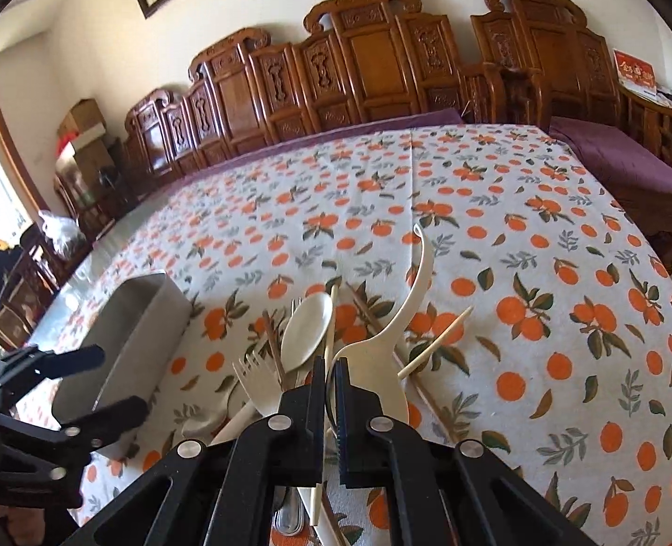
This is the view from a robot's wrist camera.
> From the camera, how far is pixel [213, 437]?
I'd estimate 18 cm.
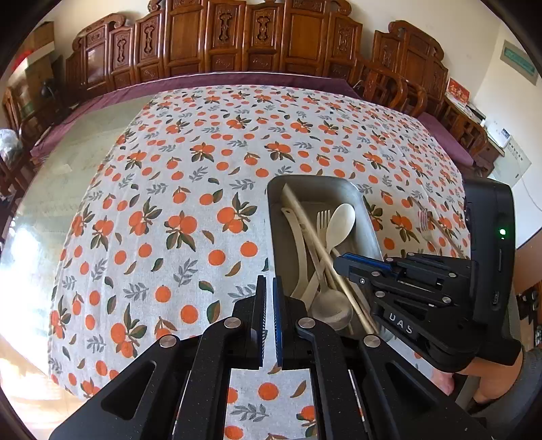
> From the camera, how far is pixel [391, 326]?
I'd estimate 11 cm.
